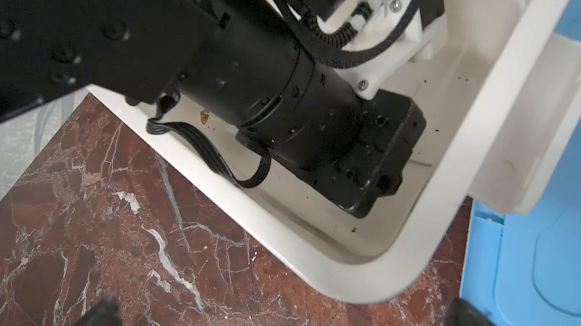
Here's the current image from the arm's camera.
Quick one: lateral offset from the jaws to the white tub at (504,89), in cm? Round it.
right by 10
Fingertips to the blue lid at (564,269): how far, in cm? Round it.
26
Tell me the distance from the camera to the white tub at (504,89). [cm] Round it.
13
